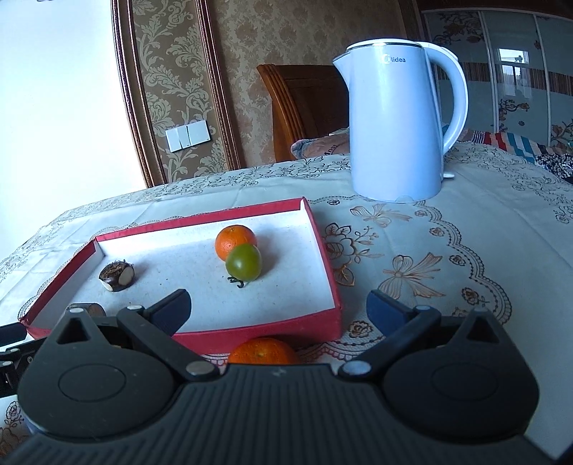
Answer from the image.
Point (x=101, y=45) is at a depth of 66 cm.
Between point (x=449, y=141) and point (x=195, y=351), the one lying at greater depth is point (x=449, y=141).
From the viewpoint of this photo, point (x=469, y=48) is 206 cm away.
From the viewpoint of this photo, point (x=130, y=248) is 34 cm away.
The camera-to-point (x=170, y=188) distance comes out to 63 cm.
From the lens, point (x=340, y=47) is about 144 cm away.
